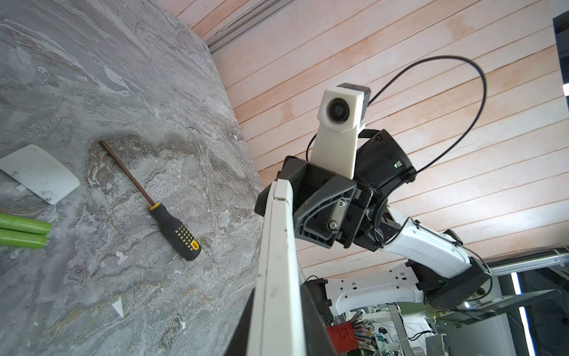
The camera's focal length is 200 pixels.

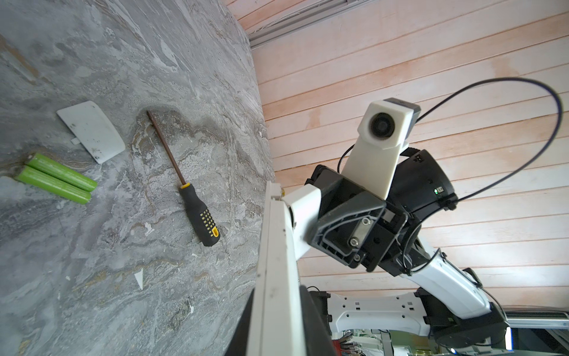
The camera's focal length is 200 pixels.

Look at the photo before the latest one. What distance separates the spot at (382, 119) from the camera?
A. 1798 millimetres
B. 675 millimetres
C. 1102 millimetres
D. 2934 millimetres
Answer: B. 675 millimetres
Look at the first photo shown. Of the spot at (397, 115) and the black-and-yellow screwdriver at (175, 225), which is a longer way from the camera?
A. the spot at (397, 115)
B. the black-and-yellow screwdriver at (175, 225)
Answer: A. the spot at (397, 115)
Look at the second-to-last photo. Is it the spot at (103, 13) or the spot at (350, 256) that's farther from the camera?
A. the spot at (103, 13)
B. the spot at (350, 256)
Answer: B. the spot at (350, 256)
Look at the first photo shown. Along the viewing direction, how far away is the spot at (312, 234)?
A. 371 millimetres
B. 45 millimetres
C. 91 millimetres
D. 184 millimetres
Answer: D. 184 millimetres
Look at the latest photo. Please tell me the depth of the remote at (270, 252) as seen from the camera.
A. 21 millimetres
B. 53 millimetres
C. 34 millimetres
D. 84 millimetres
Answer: D. 84 millimetres
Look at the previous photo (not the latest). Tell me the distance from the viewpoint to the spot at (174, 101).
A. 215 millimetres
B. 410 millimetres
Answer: B. 410 millimetres
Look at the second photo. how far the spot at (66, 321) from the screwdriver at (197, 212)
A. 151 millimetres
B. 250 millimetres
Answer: A. 151 millimetres
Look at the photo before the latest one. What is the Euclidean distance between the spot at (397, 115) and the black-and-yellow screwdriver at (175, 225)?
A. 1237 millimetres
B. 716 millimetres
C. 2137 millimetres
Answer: B. 716 millimetres
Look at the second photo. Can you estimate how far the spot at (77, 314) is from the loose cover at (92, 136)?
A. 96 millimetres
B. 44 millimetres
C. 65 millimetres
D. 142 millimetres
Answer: D. 142 millimetres
